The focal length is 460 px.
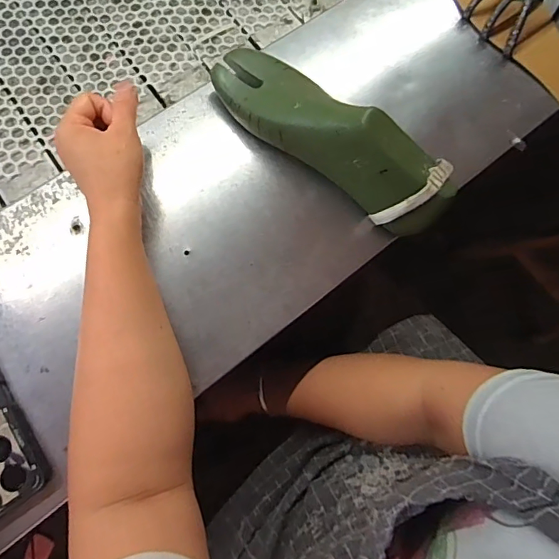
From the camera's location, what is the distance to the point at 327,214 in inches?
17.49

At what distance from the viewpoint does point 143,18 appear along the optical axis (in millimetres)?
486

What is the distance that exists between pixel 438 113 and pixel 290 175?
0.170m

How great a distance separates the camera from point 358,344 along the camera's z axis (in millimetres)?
532

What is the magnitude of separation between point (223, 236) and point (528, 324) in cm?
107.0

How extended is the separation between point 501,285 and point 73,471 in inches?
46.06

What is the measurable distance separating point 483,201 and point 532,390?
91.6cm

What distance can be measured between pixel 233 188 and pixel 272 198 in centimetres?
3.8

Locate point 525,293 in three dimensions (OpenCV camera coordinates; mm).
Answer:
(582, 22, 1215)

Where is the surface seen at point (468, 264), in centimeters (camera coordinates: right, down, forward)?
(48.6, -4.9, 129.1)

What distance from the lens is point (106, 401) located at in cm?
32.5

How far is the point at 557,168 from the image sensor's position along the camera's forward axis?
969 millimetres

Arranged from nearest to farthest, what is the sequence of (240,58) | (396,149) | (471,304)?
(396,149), (240,58), (471,304)

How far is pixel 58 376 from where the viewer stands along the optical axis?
0.379 m

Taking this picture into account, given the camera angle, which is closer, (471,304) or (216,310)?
(216,310)

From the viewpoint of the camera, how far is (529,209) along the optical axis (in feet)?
3.544

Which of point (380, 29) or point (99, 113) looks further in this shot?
point (380, 29)

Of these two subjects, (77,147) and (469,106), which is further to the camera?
(469,106)

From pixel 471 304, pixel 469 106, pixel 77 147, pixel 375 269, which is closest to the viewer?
pixel 77 147

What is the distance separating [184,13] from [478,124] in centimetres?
34.4

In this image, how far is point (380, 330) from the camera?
55.0cm

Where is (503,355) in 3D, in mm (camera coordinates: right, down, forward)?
(577, 188, 1344)

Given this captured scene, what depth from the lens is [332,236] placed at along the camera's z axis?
1.459 ft
